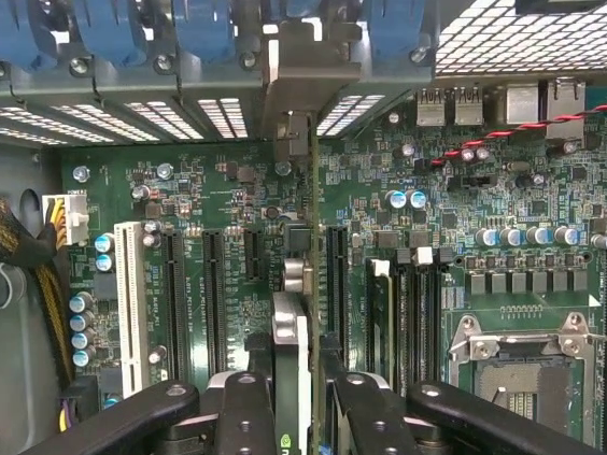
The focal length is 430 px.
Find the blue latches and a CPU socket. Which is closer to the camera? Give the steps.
Blue latches: pixel (203, 18), depth ≈ 8.7 cm
CPU socket: pixel (522, 349), depth ≈ 21.5 cm
Comparison: 8.7 < 21.5
Closer to the camera: blue latches
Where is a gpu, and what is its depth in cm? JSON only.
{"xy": [293, 330], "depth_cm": 13.5}
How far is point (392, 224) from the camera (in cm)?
21.3
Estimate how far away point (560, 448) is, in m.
0.079
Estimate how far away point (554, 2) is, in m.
0.080
